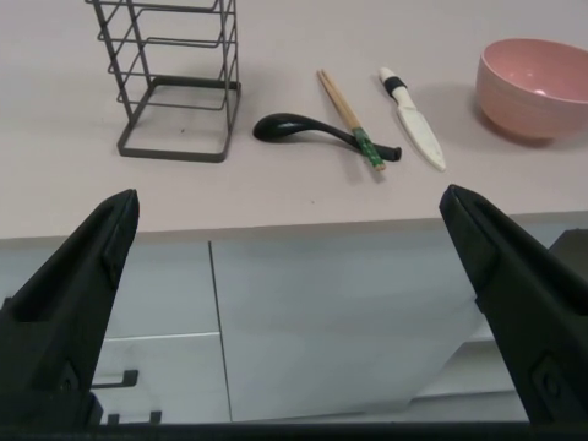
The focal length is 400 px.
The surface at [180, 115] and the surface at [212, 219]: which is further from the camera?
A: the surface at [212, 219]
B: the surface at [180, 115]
B: the surface at [180, 115]
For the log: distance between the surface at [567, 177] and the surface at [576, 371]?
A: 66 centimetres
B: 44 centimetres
B: 44 centimetres
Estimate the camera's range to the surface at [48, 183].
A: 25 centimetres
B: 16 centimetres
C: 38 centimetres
C: 38 centimetres
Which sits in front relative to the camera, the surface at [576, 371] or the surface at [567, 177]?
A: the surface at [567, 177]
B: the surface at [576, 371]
B: the surface at [576, 371]
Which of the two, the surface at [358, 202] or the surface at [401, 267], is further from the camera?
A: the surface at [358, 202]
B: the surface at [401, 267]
B: the surface at [401, 267]
